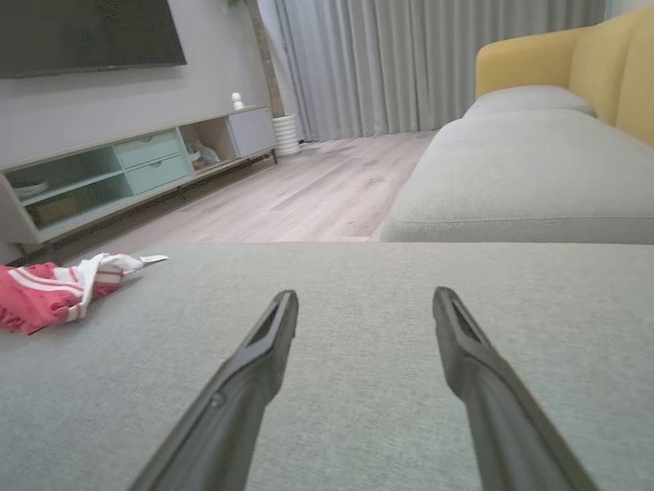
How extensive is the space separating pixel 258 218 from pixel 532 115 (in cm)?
133.5

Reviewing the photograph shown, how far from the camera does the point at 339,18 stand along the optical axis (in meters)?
3.439

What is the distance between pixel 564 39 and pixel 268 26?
8.990 feet

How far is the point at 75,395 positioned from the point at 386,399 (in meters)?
0.247

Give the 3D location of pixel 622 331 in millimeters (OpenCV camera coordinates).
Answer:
(197, 56, 198)

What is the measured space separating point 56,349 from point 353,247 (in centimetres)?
32.8

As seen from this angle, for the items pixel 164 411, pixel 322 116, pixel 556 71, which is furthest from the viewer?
pixel 322 116

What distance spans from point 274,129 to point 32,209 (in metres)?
1.996

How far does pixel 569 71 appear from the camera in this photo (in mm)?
2084

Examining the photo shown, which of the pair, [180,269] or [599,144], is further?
[599,144]

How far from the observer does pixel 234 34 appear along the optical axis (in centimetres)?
320.8

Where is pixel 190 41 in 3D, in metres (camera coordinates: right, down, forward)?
(-1.046, -1.565, 2.793)

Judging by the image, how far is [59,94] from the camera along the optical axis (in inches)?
80.30

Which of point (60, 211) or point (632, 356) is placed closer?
point (632, 356)

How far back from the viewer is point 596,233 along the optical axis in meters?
0.453

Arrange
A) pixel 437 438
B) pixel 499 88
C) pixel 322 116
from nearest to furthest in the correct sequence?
pixel 437 438
pixel 499 88
pixel 322 116

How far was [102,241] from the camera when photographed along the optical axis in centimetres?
201.8

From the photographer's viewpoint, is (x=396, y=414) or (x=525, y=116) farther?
(x=525, y=116)

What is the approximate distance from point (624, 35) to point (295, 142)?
8.987 ft

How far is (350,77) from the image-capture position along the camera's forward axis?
362.5 cm

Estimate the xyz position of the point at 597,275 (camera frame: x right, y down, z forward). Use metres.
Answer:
(0.233, 0.025, 0.263)

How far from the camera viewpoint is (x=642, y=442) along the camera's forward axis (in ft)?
0.448

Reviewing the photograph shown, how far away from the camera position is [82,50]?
6.738ft
